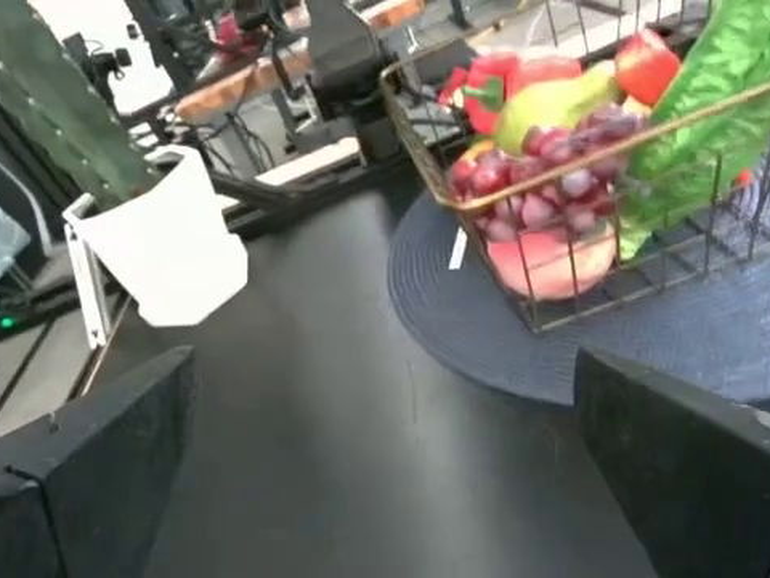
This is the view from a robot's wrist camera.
Work out how the tool tip must move in its own frame to touch the red pepper at column 647, row 63. Answer in millimetres. Format: JSON Positive means right and down and forward.
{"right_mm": 153, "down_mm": -69, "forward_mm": 211}
How much further along its pointing direction must the tool tip go to reach the level of the green pear at column 554, row 103? Answer in millimetres. Format: JSON
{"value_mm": 235}
Which way must you shift to be aligned with the long green leafy stalk at column 764, row 37: left or right? Format: JSON
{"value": "right"}
